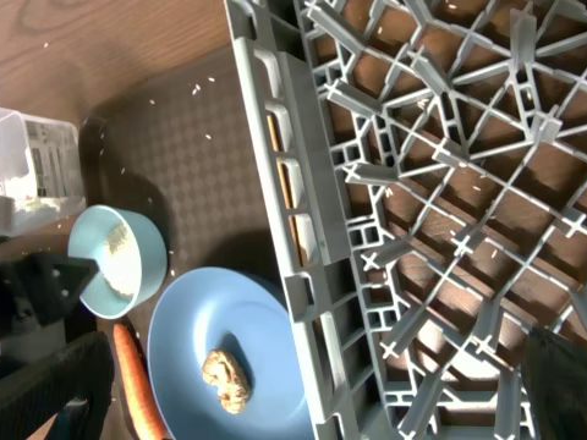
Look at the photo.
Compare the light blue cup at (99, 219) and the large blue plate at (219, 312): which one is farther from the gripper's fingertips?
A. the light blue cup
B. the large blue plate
A

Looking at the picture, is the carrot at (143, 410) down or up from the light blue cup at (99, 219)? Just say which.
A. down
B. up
A

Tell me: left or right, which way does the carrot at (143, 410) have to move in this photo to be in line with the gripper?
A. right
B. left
A

